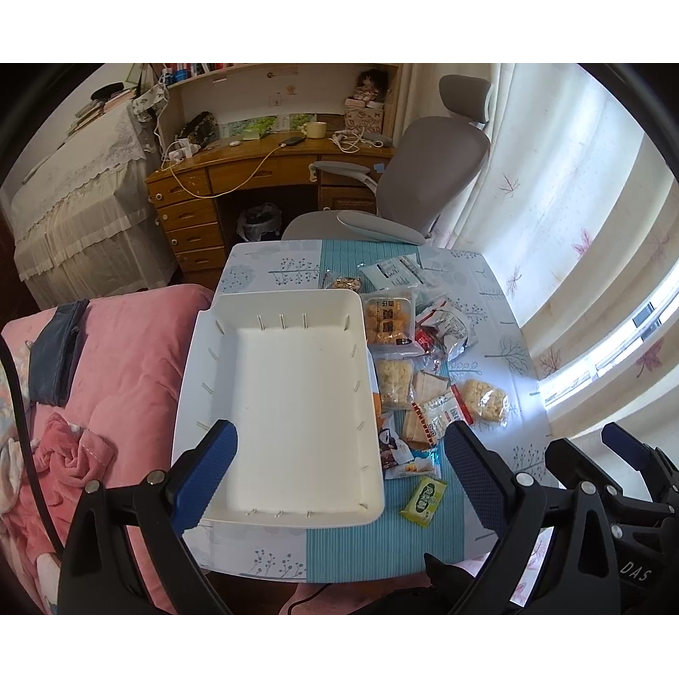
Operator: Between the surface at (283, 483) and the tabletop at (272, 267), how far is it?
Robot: About 41.9 cm, straight-line.
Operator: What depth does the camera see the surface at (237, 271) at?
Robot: Estimated at 51.9 cm.
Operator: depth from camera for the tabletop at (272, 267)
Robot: 52.5 cm from the camera.
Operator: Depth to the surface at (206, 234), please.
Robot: I'd estimate 112.1 cm.
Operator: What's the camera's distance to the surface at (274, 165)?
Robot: I'd say 86.3 cm.
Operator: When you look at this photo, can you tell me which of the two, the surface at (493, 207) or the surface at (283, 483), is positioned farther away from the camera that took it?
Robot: the surface at (493, 207)
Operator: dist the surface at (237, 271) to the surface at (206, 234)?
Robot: Around 86.8 cm.
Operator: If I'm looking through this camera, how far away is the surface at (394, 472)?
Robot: Roughly 32.3 cm from the viewpoint.
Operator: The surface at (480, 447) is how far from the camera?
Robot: Somewhere near 8.6 cm.
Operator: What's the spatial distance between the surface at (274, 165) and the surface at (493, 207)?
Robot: Straight line: 86.5 cm.
